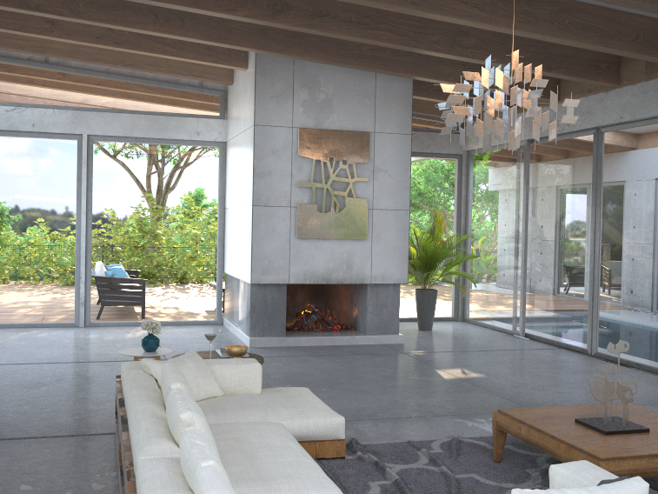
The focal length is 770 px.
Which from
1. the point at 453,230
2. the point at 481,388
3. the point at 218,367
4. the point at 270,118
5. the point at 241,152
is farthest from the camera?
the point at 453,230

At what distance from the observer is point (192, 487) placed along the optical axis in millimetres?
2794

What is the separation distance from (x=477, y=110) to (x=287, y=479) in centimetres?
209

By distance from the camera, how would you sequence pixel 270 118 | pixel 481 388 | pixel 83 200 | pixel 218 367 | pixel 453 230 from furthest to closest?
1. pixel 453 230
2. pixel 83 200
3. pixel 270 118
4. pixel 481 388
5. pixel 218 367

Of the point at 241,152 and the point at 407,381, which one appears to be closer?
the point at 407,381

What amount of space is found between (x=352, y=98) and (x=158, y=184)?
3249mm

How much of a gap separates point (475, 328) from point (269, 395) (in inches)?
265

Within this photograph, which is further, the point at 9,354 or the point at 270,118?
the point at 270,118

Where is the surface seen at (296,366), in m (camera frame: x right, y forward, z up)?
(-0.34, 8.15, -1.26)

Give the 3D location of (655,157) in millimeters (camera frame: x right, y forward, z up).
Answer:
(3524, 8286, 961)

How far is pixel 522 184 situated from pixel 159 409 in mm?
7780

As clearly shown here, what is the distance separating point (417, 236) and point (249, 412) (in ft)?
21.7

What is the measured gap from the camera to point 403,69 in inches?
360

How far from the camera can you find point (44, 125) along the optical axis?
34.6 feet

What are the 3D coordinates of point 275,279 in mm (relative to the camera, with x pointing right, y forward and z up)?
(-656, 9399, -397)

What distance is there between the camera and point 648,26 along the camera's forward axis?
732 centimetres

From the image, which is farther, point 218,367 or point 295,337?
point 295,337

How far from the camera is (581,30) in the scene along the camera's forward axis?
7.11 m

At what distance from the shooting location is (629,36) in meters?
7.26

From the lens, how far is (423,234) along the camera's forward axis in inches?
436

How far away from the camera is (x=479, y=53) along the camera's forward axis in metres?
8.11

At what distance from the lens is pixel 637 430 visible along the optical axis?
4422mm

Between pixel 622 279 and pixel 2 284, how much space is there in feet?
26.2
